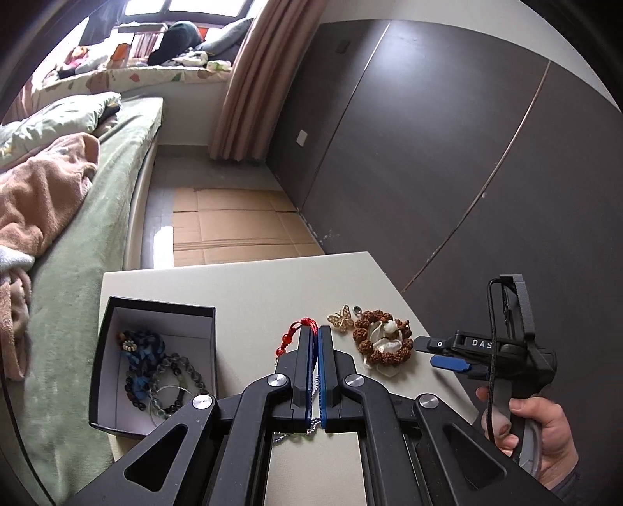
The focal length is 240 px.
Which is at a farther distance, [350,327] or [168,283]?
[350,327]

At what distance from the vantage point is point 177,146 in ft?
4.164

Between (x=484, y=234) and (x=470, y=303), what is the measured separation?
199 millimetres

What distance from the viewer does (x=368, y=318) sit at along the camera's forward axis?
12.24 inches

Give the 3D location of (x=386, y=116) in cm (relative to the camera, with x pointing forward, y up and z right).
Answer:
(74.5, 58.8, 27.6)

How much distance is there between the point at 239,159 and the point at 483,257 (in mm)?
1497

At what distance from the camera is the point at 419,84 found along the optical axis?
59.2 centimetres

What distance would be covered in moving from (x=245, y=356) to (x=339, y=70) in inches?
51.52

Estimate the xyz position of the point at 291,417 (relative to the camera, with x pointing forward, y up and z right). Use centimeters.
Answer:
(6.5, -4.6, -0.7)

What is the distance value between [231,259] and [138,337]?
76.0 centimetres

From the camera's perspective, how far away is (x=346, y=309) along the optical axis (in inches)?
12.64

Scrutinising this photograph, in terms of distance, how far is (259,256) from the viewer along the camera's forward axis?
38.57 inches

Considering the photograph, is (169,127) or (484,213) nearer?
(484,213)

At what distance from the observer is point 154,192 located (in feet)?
3.309

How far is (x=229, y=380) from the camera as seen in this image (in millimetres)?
208

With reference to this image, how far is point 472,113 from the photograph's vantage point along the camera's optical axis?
0.475 metres

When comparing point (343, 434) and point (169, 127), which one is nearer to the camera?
point (343, 434)

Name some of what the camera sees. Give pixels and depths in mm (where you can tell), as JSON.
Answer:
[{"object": "red cord bracelet", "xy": [296, 331]}, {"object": "pink blanket", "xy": [46, 194]}, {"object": "silver bead chain", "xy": [313, 426]}, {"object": "open black box", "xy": [155, 362], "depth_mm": 171}, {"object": "dark wall", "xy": [428, 155], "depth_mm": 640}, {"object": "white table", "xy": [249, 288], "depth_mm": 296}]
